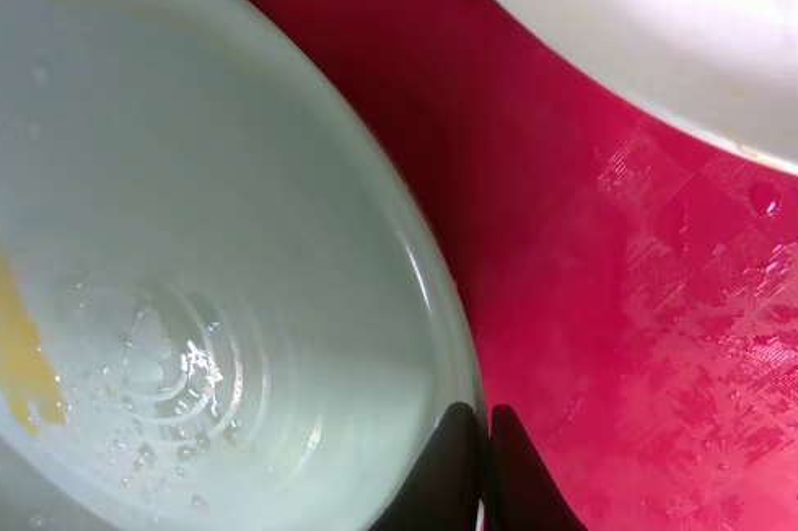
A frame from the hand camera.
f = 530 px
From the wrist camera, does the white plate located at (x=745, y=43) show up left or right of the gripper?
right
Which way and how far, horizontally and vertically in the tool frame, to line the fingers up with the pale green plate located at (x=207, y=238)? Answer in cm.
left 5.7 cm / up 2.4 cm
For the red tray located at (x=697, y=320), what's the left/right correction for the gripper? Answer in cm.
right 4.0 cm
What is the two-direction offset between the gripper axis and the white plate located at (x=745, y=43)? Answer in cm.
right 3.9 cm / up 6.5 cm
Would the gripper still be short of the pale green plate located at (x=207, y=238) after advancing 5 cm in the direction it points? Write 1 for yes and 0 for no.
0
